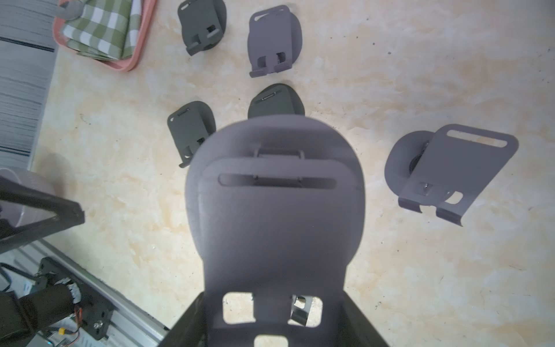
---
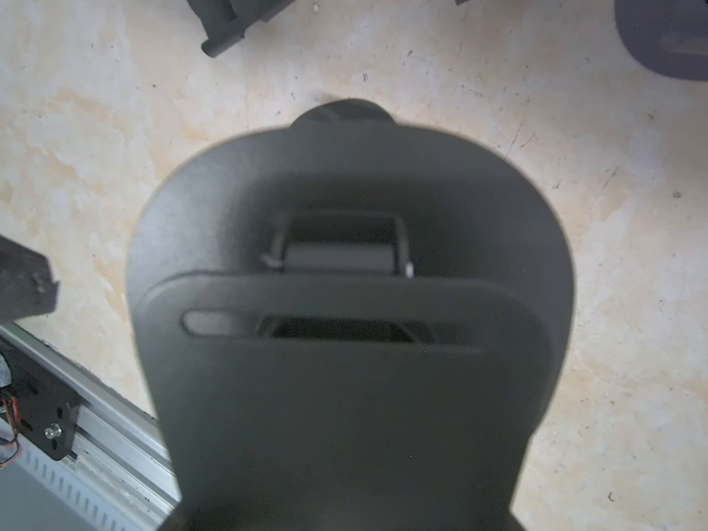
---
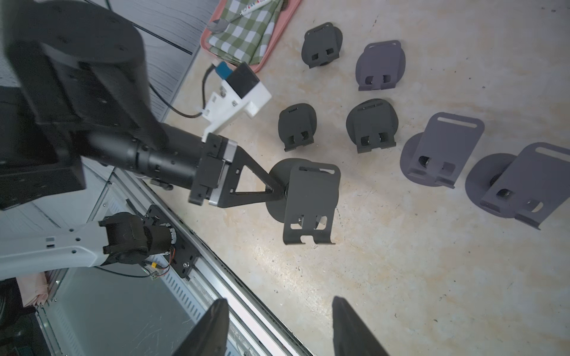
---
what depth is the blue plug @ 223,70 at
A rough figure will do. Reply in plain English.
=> Looks like 21 centimeters.
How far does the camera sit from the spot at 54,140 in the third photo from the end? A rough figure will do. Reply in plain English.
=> Approximately 41 centimeters.
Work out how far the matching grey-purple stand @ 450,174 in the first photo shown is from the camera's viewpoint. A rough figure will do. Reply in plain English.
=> Roughly 18 centimeters.
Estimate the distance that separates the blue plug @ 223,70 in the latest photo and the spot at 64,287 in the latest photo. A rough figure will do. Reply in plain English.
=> Straight line: 87 centimeters.
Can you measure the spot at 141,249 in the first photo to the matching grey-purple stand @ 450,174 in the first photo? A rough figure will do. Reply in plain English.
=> roughly 46 centimeters
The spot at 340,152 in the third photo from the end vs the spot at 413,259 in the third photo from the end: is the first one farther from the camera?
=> No.
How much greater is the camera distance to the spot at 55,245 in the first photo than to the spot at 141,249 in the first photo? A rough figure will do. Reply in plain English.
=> That's about 6 centimeters.
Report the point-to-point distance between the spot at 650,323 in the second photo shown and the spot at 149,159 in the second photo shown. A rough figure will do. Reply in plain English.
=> About 31 centimeters, straight-line.
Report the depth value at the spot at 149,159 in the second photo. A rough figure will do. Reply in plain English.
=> Its depth is about 28 centimeters.
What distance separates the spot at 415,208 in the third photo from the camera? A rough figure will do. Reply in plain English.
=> Somewhere near 32 centimeters.
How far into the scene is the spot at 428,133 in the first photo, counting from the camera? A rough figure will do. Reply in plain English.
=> Approximately 24 centimeters.
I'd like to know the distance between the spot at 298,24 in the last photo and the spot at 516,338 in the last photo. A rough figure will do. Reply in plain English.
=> 61 centimeters or so.
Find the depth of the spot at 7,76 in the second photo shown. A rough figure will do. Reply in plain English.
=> I'd say 30 centimeters.
